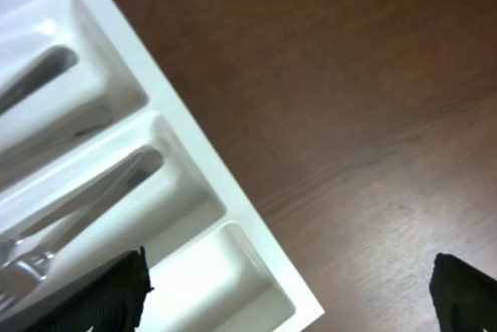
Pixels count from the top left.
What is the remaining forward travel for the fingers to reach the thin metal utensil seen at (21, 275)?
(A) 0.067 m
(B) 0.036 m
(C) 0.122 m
C
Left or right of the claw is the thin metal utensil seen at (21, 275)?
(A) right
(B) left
B
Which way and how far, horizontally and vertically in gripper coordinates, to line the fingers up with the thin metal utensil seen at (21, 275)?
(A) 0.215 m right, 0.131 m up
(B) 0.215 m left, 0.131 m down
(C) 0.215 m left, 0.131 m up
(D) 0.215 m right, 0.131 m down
B
